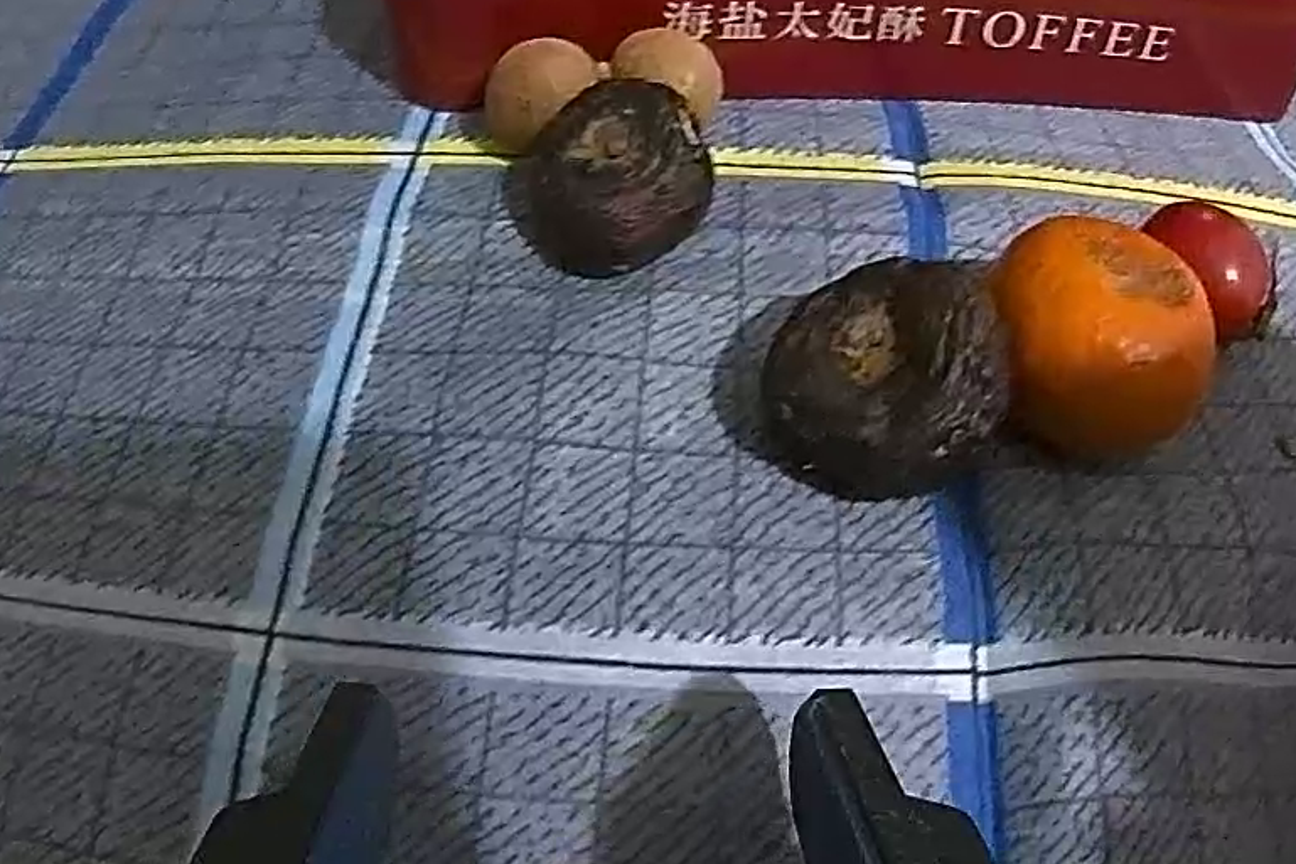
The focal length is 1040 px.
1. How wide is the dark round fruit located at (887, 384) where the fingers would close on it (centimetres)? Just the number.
3.8
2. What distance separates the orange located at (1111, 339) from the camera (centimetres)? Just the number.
14.5
